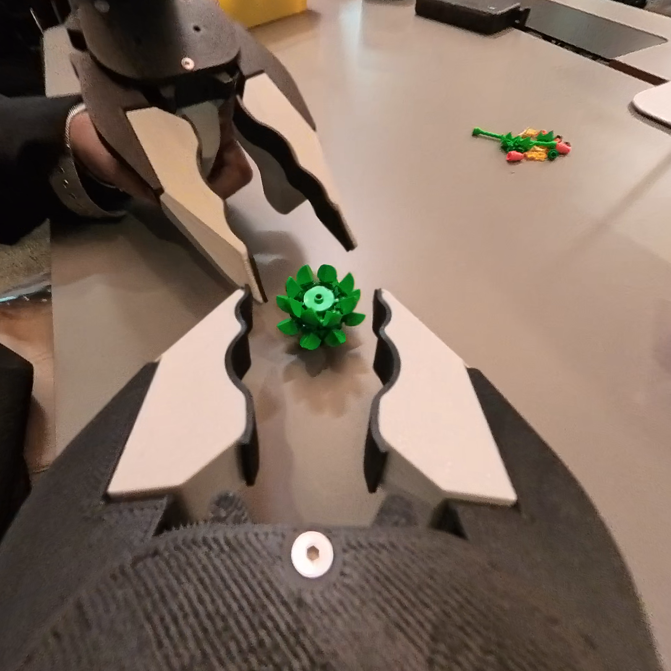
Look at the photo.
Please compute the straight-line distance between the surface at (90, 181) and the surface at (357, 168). About 8.0 inches.
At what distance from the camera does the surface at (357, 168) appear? About 11.3 inches.
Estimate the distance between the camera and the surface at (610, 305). About 8.4 inches.
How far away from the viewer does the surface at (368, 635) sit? About 1.8 inches.
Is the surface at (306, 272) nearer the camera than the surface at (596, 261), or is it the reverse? The surface at (306, 272).
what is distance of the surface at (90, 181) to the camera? About 8.6 inches.
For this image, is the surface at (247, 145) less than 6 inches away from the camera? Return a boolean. False
